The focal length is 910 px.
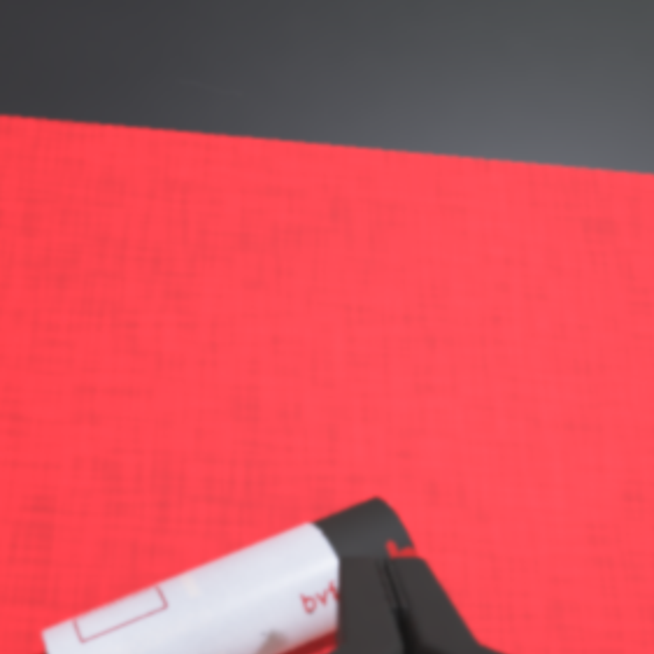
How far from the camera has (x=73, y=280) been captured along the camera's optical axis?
0.674ft

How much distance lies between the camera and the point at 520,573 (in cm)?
19.3

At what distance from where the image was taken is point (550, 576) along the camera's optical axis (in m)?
0.19

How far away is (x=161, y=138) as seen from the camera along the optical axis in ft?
0.75

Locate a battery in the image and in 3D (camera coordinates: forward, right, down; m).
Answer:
(212, 617), at (0.156, -0.020, 0.052)

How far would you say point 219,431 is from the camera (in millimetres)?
195

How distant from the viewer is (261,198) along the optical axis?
0.738 ft

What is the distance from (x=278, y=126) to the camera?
23.7 cm

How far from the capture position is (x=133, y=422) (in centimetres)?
19.2

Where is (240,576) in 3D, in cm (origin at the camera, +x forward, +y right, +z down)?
(16.2, -1.6, 4.6)
